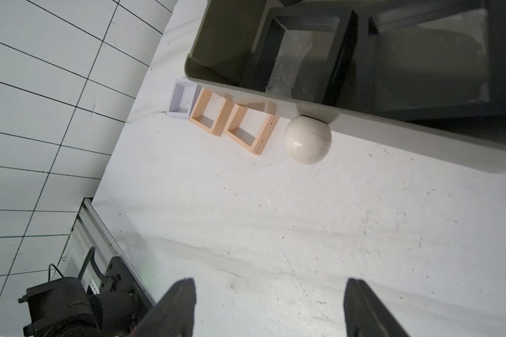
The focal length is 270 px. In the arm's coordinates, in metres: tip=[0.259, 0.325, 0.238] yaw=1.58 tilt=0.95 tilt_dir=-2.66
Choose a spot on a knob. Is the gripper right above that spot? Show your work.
Knob: pixel (307, 139)
Where the gripper would land: (389, 264)
Offset right in the picture ≈ -0.001 m
Offset up in the picture ≈ 0.067 m
Picture right, in the arm's axes = (cos(yaw), sin(yaw)) = (cos(1.58), sin(1.58)) = (-0.009, 1.000)
Picture up, in the arm's axes = (-sin(yaw), cos(yaw)) = (-1.000, -0.009)
Move = offset right × picture right + offset up × picture up = -0.001 × (-0.009, 1.000) + 0.067 × (-1.000, -0.009) = (-0.067, -0.002) m
New position = tip + move = (0.259, 0.325) + (-0.067, -0.002) = (0.192, 0.323) m
Length of the move = √((-0.067)² + (-0.002)²) = 0.067 m
Lined up (within 0.02 m)? 0.067 ≥ 0.02, so no
